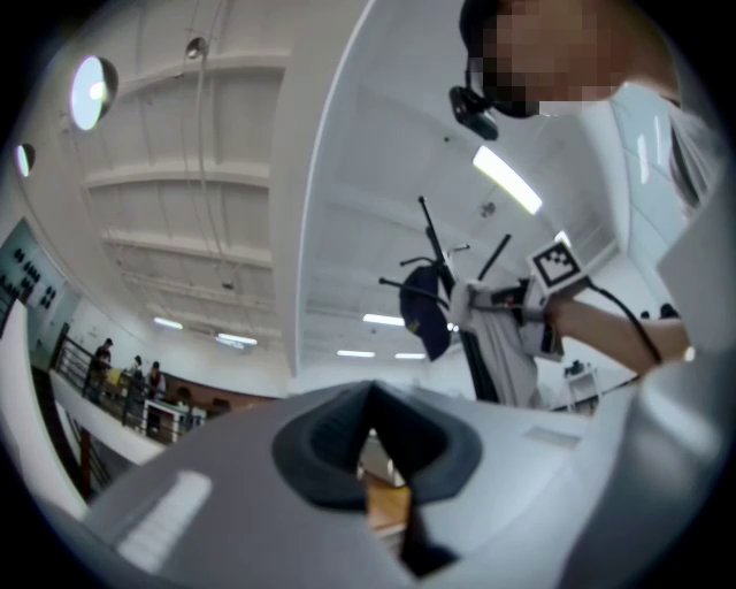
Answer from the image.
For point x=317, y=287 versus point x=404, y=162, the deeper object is point x=317, y=287.
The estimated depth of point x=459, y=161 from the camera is 1.89 metres.
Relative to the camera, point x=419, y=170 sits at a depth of 2.05 metres.
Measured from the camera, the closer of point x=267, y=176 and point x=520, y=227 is point x=267, y=176.
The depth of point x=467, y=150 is 1.74 metres.
